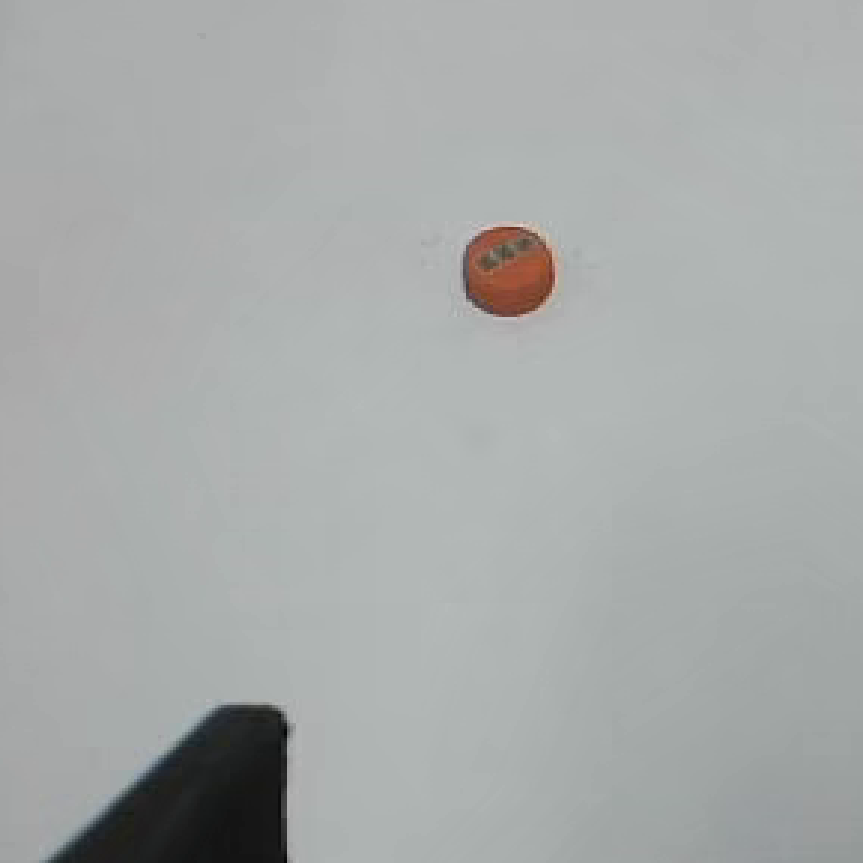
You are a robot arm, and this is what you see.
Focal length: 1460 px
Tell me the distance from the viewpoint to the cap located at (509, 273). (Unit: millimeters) 459
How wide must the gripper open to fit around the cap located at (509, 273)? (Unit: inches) 1.1
